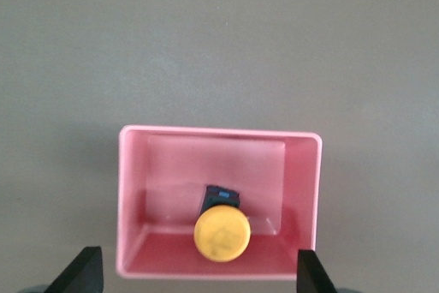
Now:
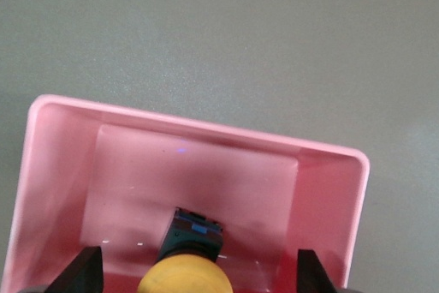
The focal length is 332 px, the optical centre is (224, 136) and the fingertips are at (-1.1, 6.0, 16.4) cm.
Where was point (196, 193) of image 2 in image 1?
[218, 173]
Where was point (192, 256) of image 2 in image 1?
[223, 206]
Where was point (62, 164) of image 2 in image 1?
[135, 165]
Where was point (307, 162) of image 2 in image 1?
[289, 143]
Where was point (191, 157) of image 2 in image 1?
[211, 149]
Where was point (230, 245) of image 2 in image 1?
[245, 204]
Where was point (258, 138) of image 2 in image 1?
[254, 134]
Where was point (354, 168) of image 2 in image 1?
[314, 145]
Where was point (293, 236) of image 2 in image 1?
[287, 194]
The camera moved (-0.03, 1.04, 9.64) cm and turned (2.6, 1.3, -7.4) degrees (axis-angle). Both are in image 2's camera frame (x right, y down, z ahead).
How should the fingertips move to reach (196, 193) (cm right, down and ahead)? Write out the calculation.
Match in image 1: (218, 173)
Lens distortion: small
Without the rotation = (218, 173) rotated by (-2.6, -1.3, 7.4) degrees = (205, 187)
Parallax in x = 205 - 196 = 9 px, too small to triangulate
Depth ~ 20.7 cm
Right of the camera = (x - centre x) * depth / focal length = (196 - 224) * 20.7 / 332 = -1.7 cm
Down from the camera = (y - centre y) * depth / focal length = (193 - 136) * 20.7 / 332 = 3.6 cm
From the fingertips = (right, down, depth) - fingertips = (-1.7, 3.6, 20.7) - (-1.1, 6.0, 16.4) = (-0.6, -2.4, 4.3) cm
Is that point where the fingertips would close? no
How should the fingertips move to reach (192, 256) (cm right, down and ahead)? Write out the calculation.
Match in image 1: (223, 206)
Lens distortion: small
Without the rotation = (223, 206) rotated by (-2.6, -1.3, 7.4) degrees = (205, 221)
Parallax in y = 221 - 256 = -35 px
Pixels from centre = 221 - 136 = 85 px
Depth = (focal length * move down - pixels from centre * move ahead) / parallax = (332 * 1.04 - 85 * 9.64) / (-35) = (345.28 - 819.4) / (-35) = -474.12 / (-35) = 13.5 cm
Right of the camera = (x - centre x) * depth / focal length = (192 - 224) * 13.5 / 332 = -1.3 cm
Down from the camera = (y - centre y) * depth / focal length = (256 - 136) * 13.5 / 332 = 4.9 cm
From the fingertips = (right, down, depth) - fingertips = (-1.3, 4.9, 13.5) - (-1.1, 6.0, 16.4) = (-0.2, -1.1, -2.9) cm
Is that point where the fingertips would close? maybe
